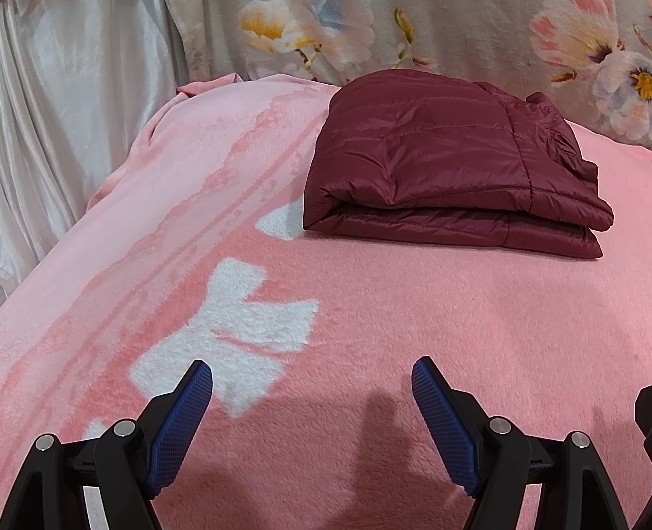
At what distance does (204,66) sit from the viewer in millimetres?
503

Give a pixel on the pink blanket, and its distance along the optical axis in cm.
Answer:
[410,308], 17.3 cm

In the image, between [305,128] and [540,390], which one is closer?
[540,390]

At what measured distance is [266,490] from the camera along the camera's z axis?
4.08 inches

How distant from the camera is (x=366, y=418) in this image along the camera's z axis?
0.128 meters

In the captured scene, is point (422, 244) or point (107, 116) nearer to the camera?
point (422, 244)

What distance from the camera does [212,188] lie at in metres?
0.330

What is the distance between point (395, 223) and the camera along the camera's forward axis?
0.211 metres

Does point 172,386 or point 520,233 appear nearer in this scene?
point 172,386

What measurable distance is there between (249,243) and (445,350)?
162 millimetres

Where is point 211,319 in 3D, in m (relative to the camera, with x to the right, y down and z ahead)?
(-0.071, 0.034, 0.181)

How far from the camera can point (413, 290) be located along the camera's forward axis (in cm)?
18.3

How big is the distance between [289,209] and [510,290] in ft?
0.622

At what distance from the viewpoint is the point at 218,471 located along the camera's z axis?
11.0cm

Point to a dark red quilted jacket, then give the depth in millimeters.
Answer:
[451, 164], 195 millimeters

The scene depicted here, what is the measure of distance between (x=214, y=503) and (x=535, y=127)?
0.350 meters

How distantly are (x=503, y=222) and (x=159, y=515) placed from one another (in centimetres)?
26.7

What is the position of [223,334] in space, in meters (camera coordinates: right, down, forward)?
(-0.061, 0.040, 0.172)

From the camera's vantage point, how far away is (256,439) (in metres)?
0.123
